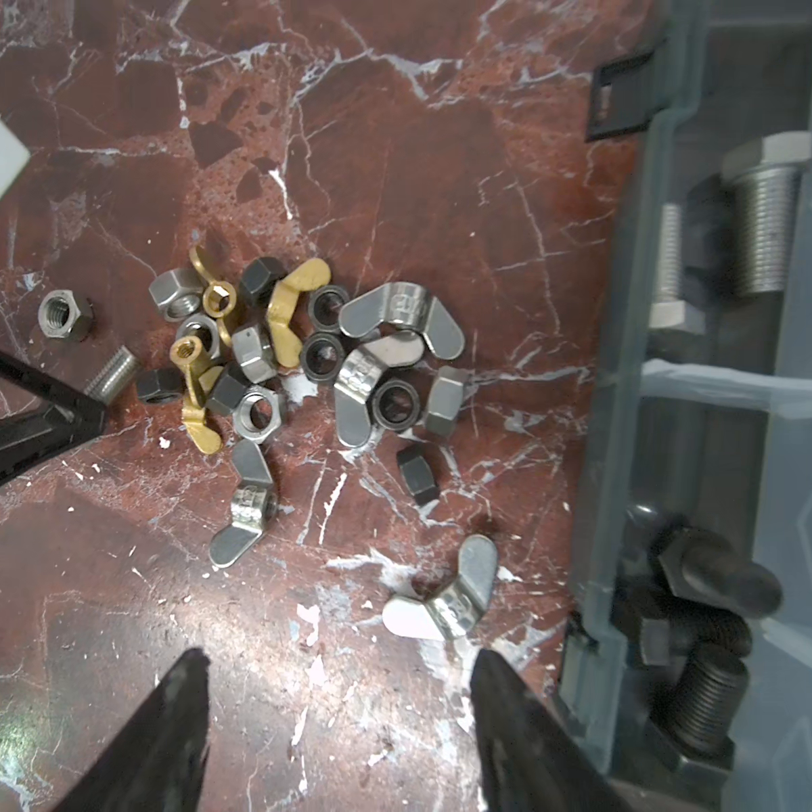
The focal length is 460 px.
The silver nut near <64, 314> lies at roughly 24.9 centimeters from the camera.
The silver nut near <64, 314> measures 3.0 centimeters across.
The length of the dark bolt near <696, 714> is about 3.4 centimeters.
